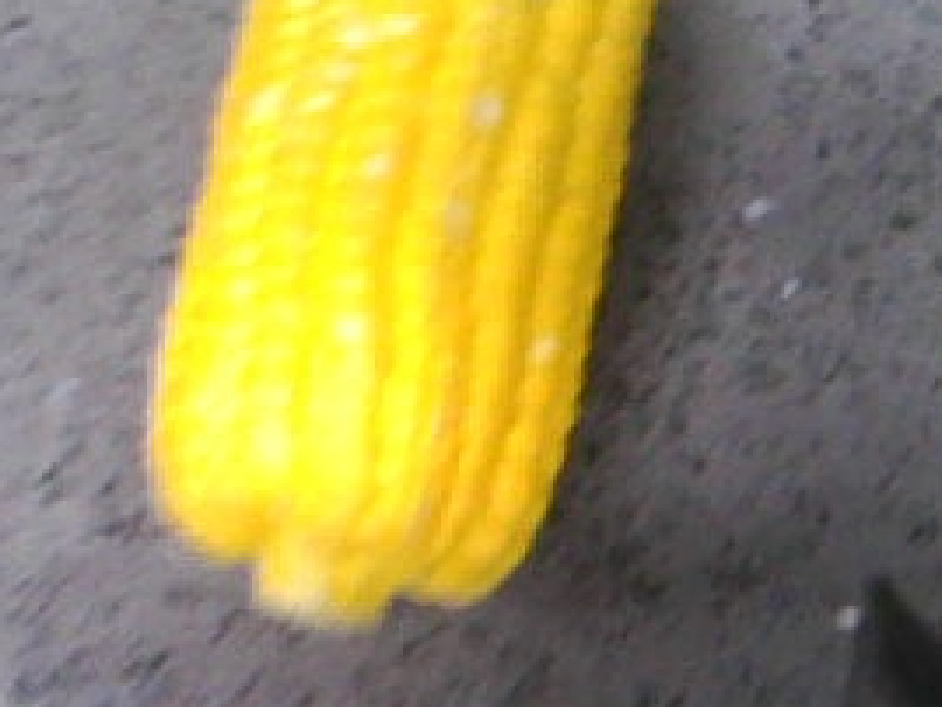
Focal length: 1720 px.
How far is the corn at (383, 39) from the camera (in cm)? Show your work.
Real size: about 4.8 cm
Edges: (245, 12), (633, 90)
Size in pixels = sqrt((633 - 245)^2 + (90 - 12)^2) = 396 px
Depth = focal length * real size / size in pixels = 1720 * 4.8 / 396 = 20.8 cm
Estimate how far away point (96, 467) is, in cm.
23.6
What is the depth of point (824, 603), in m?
0.232
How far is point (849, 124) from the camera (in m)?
0.241
